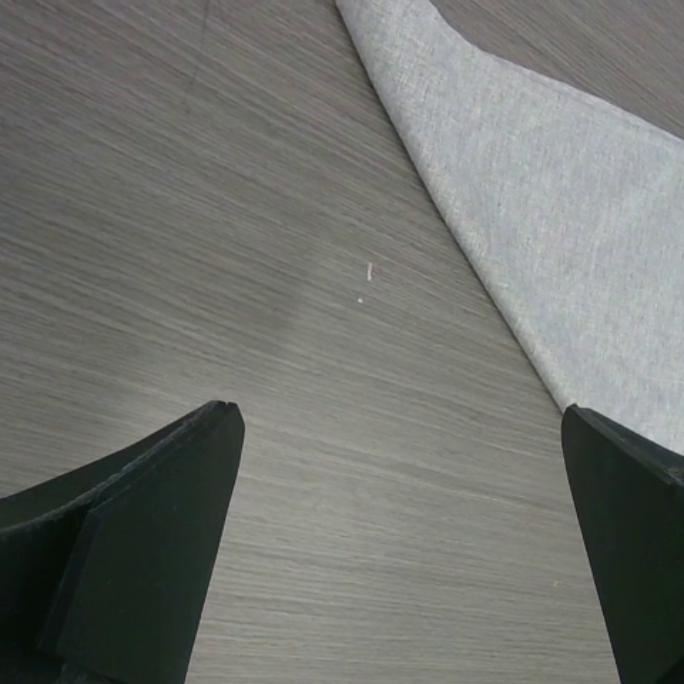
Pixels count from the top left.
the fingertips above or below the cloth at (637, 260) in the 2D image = below
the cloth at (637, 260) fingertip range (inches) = 13.3
